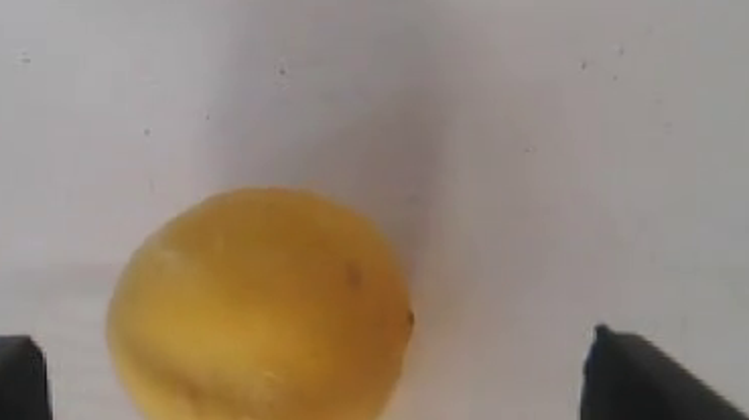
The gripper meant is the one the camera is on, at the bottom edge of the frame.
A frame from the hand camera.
* **forward reach from fingertips to the lemon seen at (260, 329):** 2 in
